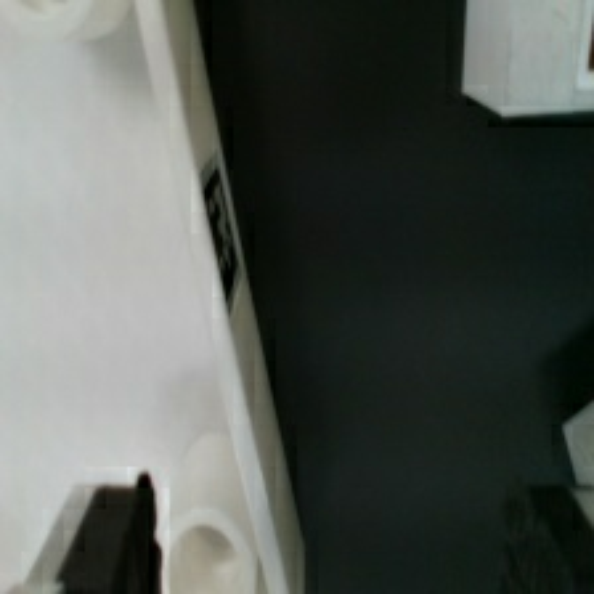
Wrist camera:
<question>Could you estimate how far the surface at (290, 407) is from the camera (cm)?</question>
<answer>15.8 centimeters</answer>
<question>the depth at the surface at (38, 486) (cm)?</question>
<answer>17.1 centimeters</answer>
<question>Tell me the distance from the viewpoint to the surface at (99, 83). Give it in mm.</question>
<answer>134 millimeters</answer>
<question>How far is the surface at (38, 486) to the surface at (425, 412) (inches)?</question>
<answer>6.1 inches</answer>
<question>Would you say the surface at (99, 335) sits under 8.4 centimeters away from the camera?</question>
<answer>Nope</answer>
